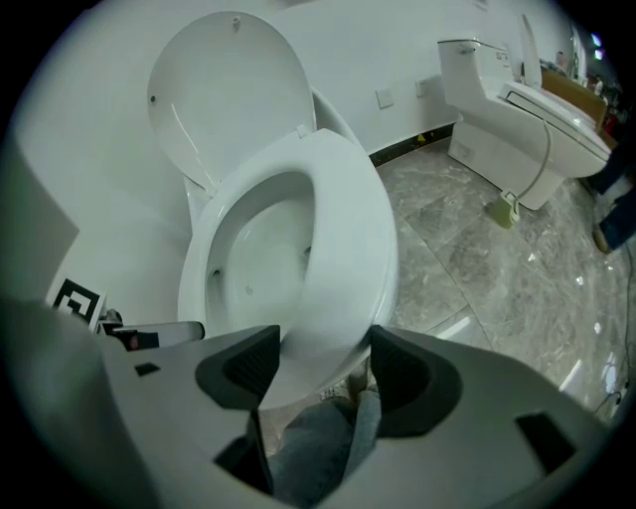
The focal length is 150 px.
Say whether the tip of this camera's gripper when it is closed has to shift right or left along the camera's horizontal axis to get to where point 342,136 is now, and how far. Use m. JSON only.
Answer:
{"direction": "right", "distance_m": 0.038}

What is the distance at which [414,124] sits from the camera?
1.992ft

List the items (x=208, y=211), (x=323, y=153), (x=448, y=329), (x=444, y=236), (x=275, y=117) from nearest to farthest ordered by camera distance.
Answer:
(x=323, y=153), (x=275, y=117), (x=208, y=211), (x=448, y=329), (x=444, y=236)

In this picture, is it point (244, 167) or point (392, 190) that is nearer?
point (244, 167)

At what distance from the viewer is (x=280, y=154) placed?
0.812ft

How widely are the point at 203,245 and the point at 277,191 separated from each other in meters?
0.19

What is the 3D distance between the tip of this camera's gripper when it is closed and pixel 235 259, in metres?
0.29

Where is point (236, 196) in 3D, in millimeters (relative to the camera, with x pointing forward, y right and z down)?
(273, -180, -116)

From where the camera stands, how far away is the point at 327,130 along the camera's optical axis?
226 millimetres

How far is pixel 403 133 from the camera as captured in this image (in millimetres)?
644

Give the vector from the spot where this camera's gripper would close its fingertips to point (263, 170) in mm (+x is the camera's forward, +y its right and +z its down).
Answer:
(150, -107, -211)

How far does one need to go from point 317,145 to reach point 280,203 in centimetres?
17.0

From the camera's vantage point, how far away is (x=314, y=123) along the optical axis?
24.5 cm

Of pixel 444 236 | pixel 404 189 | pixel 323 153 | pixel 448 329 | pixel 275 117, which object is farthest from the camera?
pixel 404 189

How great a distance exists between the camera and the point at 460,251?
0.43 metres

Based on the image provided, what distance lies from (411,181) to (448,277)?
497 mm

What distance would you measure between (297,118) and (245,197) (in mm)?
197

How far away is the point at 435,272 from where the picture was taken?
0.44 m

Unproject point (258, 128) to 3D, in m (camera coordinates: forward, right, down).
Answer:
(0.254, -0.139, -0.266)

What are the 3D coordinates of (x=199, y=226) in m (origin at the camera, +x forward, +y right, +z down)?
(0.273, -0.274, -0.058)

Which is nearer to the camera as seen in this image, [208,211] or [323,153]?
[323,153]

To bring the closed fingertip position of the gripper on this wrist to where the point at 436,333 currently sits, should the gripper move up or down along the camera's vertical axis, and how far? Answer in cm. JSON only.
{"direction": "down", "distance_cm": 19.9}

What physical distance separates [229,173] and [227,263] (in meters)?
0.22

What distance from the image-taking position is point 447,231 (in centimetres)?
48.0

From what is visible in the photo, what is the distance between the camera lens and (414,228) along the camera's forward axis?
1.781 ft

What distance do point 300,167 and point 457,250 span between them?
1.905 feet

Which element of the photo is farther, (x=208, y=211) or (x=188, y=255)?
(x=208, y=211)
